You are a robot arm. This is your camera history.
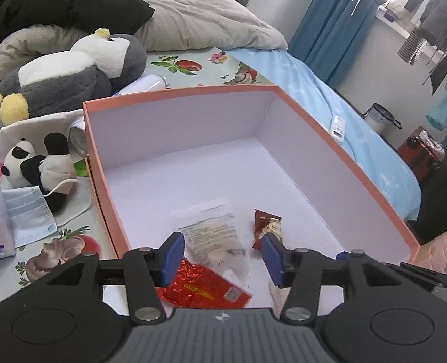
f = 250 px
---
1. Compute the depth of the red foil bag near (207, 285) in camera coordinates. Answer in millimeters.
259mm
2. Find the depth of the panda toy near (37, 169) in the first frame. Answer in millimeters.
256mm
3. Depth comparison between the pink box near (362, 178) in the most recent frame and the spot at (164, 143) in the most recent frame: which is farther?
The spot at (164, 143) in the most recent frame
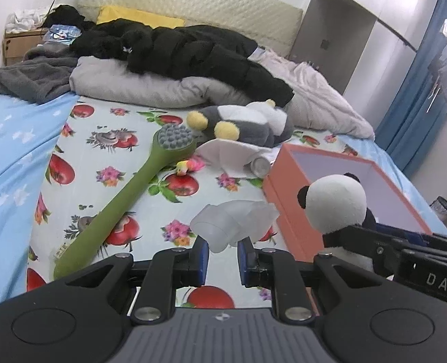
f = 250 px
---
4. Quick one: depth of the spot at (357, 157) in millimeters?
586mm
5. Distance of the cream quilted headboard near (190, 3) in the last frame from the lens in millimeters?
1590mm
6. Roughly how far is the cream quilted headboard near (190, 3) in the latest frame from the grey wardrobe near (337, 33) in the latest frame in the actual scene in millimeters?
1370mm
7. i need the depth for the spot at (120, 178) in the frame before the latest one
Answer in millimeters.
335mm
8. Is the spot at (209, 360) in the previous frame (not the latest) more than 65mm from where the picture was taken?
Nope
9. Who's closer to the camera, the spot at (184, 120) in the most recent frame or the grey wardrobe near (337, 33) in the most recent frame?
The spot at (184, 120) in the most recent frame
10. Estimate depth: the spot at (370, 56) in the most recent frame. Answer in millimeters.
1739mm
